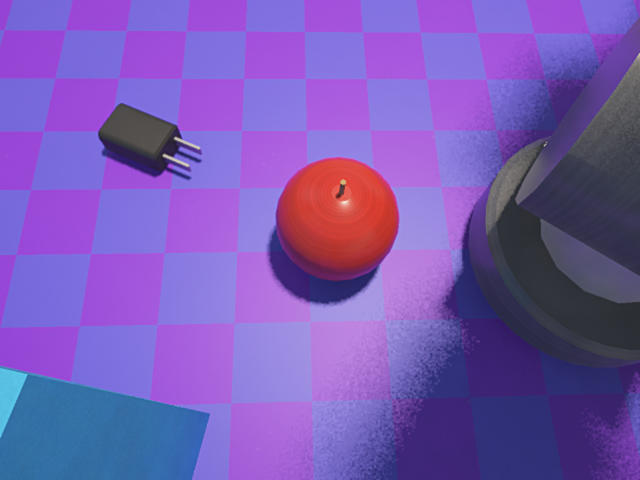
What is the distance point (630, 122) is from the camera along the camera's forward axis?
0.492 feet

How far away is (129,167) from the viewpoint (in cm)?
28.6

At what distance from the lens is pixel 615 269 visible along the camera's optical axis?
205 mm

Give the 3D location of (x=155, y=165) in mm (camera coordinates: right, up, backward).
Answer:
(-94, 43, -275)

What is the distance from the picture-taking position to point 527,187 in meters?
0.203

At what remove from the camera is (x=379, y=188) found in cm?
22.7

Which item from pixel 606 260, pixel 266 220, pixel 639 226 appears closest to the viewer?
pixel 639 226

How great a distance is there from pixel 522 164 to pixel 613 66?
0.077 meters

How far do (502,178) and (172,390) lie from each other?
0.659 feet

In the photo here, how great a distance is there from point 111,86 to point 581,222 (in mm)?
279

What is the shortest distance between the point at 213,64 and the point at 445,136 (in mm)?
158

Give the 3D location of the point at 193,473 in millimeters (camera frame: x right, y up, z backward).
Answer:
(-59, -110, -227)

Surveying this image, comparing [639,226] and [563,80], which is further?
[563,80]

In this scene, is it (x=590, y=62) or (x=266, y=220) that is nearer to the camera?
(x=266, y=220)

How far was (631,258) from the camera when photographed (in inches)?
7.09

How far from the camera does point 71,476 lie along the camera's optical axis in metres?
0.102

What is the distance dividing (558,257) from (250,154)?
0.585ft

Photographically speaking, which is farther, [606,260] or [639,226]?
[606,260]

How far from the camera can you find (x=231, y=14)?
333 millimetres

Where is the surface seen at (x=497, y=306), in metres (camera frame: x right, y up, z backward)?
(0.093, -0.035, -0.252)

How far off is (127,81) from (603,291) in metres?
0.297

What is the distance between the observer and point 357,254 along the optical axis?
0.222 m

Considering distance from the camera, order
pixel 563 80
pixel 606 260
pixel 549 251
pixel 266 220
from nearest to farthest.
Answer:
1. pixel 606 260
2. pixel 549 251
3. pixel 266 220
4. pixel 563 80
